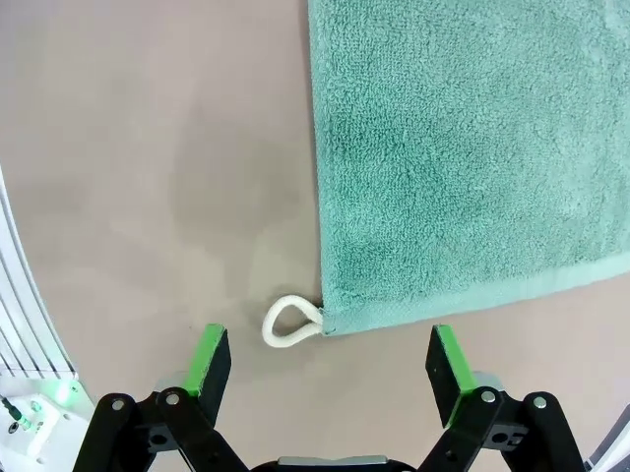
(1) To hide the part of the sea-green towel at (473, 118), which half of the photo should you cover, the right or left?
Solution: Right.
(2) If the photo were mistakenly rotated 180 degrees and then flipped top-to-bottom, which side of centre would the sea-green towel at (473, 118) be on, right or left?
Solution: Left.
